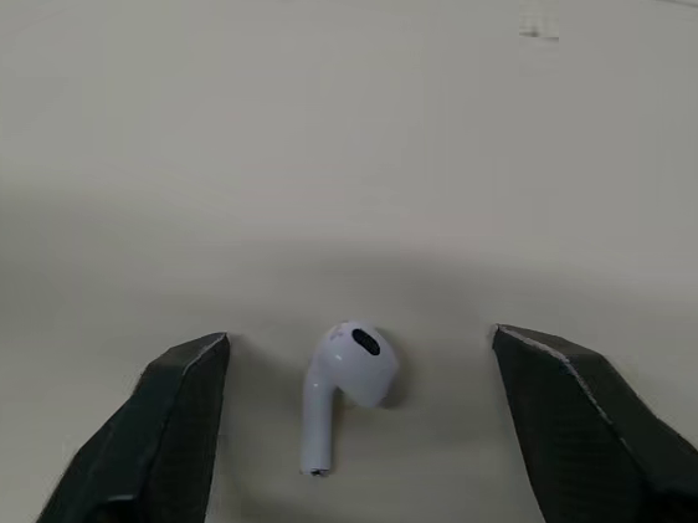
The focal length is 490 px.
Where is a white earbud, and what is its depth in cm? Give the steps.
Pixel: (354, 360)
Opposite edges: (301, 471), (373, 328)
Size in the image = √((373 − 301)² + (471 − 328)²) = 160 px
Real size ≈ 3.3 cm
Depth = focal length × real size ÷ size in the image = 490 × 3.3 ÷ 160 = 10.1 cm
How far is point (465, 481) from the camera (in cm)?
9.5
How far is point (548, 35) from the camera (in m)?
0.144
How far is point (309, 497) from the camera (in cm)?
9.6
